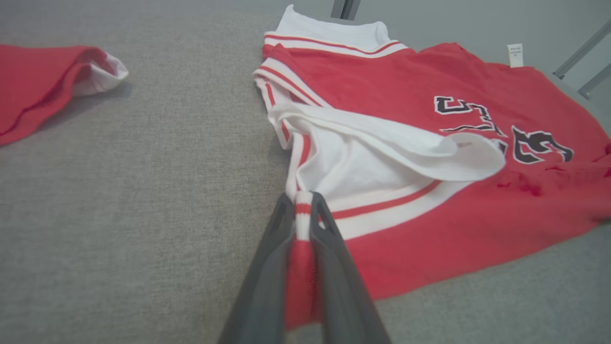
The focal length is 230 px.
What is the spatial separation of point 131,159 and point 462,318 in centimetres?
19.6

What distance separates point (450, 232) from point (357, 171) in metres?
0.07

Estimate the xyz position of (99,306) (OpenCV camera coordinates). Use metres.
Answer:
(-0.083, 0.057, 0.092)

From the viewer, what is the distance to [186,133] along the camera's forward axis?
0.470 ft

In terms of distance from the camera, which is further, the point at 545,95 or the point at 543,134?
the point at 545,95

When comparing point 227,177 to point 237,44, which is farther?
point 237,44

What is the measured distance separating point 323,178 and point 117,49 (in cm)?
19.8

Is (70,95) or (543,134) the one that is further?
(543,134)

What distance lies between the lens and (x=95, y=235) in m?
0.10

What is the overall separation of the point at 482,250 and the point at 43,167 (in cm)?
24.4

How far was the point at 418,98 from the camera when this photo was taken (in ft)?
0.66

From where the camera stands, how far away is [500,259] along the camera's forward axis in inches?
5.52

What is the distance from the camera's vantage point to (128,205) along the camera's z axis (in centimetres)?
11.4

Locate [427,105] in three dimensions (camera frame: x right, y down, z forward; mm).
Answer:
(104, -51, 199)

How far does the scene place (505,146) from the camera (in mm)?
188

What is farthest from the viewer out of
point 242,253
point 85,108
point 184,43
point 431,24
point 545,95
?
point 431,24

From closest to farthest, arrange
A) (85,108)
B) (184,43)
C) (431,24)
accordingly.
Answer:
(85,108), (184,43), (431,24)

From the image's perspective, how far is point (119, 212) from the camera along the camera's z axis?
11.2 centimetres

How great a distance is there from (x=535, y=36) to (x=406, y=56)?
916mm

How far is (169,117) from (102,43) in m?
0.11

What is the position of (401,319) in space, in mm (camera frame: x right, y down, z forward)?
(48, 76, 116)

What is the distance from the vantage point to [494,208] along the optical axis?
0.15 meters

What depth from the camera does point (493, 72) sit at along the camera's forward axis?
26.9 centimetres
